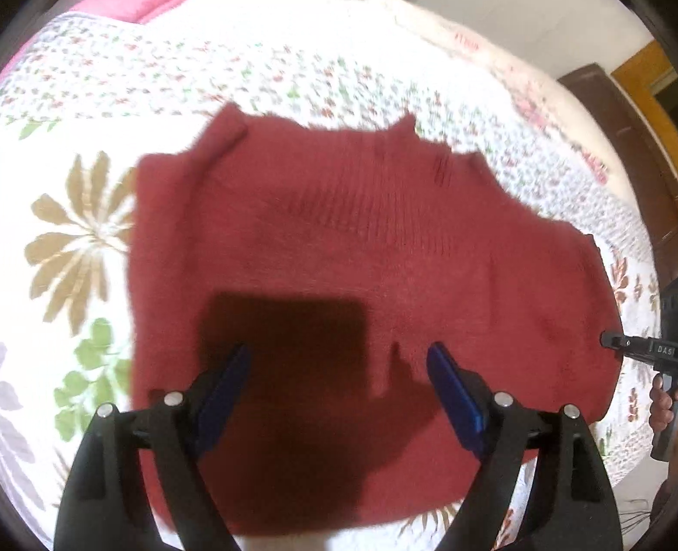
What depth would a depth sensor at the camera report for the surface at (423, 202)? 0.209 metres
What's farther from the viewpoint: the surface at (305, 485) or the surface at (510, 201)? The surface at (510, 201)
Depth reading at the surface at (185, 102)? 0.158 metres
